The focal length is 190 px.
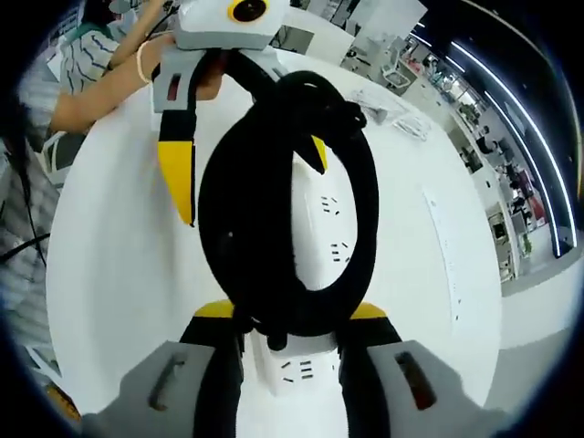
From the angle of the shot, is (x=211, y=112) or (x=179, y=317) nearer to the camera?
(x=179, y=317)

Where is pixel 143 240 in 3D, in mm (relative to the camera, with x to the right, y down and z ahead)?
(-134, 20, 138)

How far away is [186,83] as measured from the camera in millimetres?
84

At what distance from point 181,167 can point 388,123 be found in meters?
0.40

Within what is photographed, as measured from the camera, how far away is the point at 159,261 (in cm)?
13.7

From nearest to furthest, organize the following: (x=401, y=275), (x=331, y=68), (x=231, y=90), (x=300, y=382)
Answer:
(x=300, y=382) < (x=401, y=275) < (x=231, y=90) < (x=331, y=68)

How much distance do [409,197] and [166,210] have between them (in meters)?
0.34

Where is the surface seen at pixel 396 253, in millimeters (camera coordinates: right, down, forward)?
(138, 46, 222)

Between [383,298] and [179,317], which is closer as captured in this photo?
[179,317]

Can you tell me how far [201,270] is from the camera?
0.483 feet

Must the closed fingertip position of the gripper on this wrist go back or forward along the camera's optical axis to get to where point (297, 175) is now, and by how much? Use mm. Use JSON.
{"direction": "forward", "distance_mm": 52}

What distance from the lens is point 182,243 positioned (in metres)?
0.15

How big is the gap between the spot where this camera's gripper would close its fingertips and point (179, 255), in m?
0.11

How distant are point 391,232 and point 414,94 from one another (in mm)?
2841

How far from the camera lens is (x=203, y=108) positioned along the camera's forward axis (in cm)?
21.7

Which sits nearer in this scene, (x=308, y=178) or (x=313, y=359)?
(x=313, y=359)

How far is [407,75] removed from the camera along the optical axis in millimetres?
1998

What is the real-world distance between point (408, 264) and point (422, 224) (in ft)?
0.29

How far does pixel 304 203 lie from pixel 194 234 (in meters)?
0.10

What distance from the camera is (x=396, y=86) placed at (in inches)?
84.47

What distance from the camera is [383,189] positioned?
0.856 ft

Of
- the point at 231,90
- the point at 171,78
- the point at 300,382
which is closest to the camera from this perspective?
the point at 171,78

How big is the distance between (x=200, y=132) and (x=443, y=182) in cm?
52.5

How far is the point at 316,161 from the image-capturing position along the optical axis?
15.8 centimetres

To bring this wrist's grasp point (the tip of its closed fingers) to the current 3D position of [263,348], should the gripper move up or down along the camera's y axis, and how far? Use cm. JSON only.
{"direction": "down", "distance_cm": 5.0}

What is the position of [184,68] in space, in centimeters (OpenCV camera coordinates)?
(-6.8, -9.6, 8.2)

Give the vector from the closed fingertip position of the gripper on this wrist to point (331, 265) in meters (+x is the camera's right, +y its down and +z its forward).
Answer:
(0.022, -0.017, 0.024)
